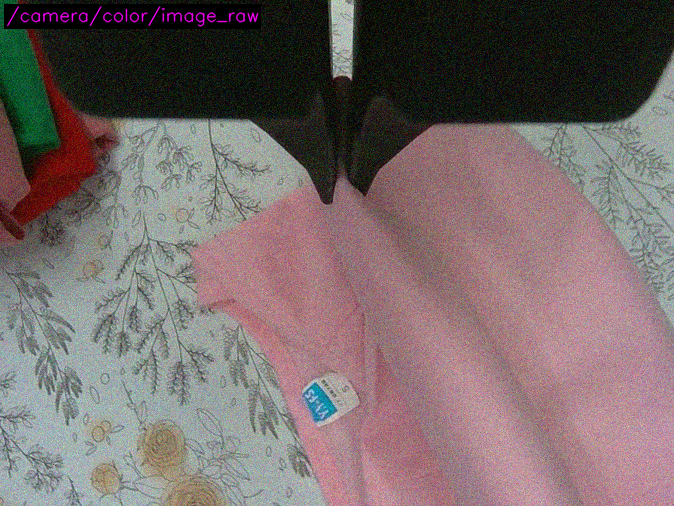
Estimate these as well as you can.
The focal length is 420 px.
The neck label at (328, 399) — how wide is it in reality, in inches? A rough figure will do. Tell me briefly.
Maybe 1 inch.
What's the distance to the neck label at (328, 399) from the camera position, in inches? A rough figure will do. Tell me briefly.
About 9 inches from the camera.
